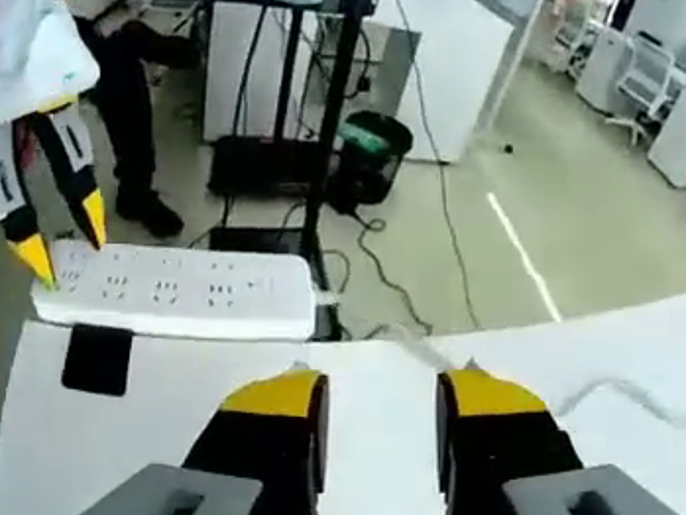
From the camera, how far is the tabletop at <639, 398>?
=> The tabletop at <639, 398> has a depth from the camera of 0.3 metres.
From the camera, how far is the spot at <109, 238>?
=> The spot at <109, 238> has a depth from the camera of 1.2 metres.
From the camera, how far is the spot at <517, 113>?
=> The spot at <517, 113> has a depth from the camera of 2.7 metres.
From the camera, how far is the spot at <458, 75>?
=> The spot at <458, 75> has a depth from the camera of 1.6 metres.
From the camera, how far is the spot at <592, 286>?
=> The spot at <592, 286> has a depth from the camera of 1.5 metres.
